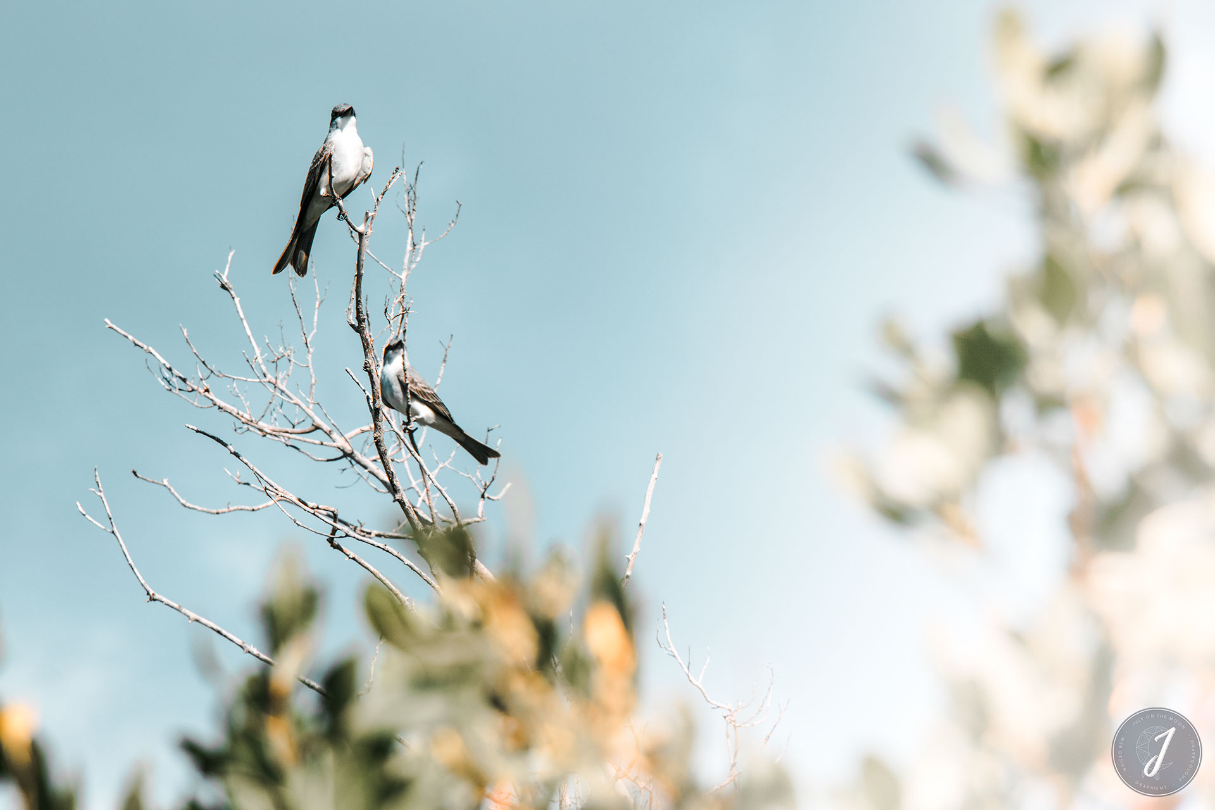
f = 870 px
What's the distance from my viewpoint to the spot at pixel (1084, 170)? Roughly is fine.
18 cm.

Compare the depth of the spot at pixel (1088, 594) and the bird at (317, 188). Which is farther?
The bird at (317, 188).

Checking: how far is the spot at pixel (1171, 400) from my camera right now? Roughly is fine.
17 cm.

What is the distance between the camera and the spot at pixel (1028, 666)? Roughly is fine.
16 cm.

How far is the spot at pixel (1088, 594) to the bird at (317, 188)? Roughly is fine.
99 cm.

Work out how far the spot at pixel (1084, 170) is from the spot at pixel (1171, 400). Roughly is fine.
5 cm.

